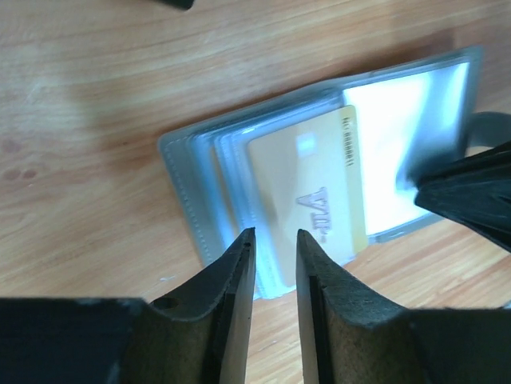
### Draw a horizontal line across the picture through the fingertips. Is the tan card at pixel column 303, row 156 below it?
no

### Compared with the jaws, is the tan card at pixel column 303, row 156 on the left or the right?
right

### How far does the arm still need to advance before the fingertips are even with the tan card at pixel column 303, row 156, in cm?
2.9

